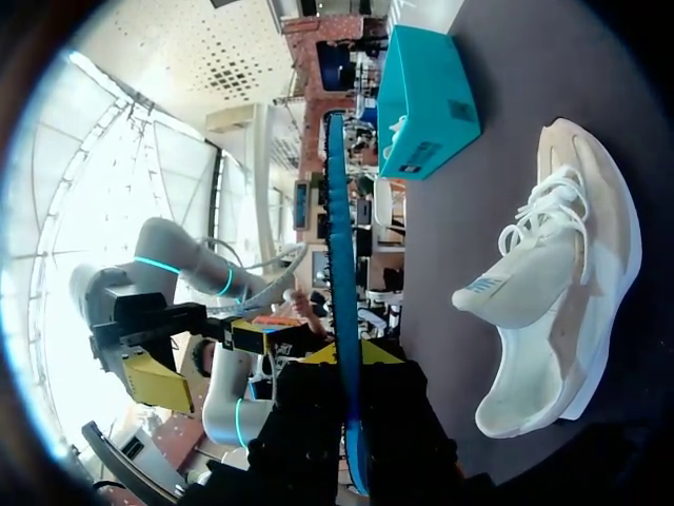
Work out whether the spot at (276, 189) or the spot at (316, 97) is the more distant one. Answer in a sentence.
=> Between the spot at (276, 189) and the spot at (316, 97), the object deeper in the scene is the spot at (276, 189).
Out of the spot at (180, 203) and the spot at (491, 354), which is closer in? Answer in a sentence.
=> Weighing the spot at (180, 203) against the spot at (491, 354) for camera distance, the nearer is the spot at (491, 354).
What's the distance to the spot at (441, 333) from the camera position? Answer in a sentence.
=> The camera is separated from the spot at (441, 333) by 0.50 m.
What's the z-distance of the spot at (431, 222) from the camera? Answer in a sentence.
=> Relative to the camera, the spot at (431, 222) sits at a depth of 0.60 m.
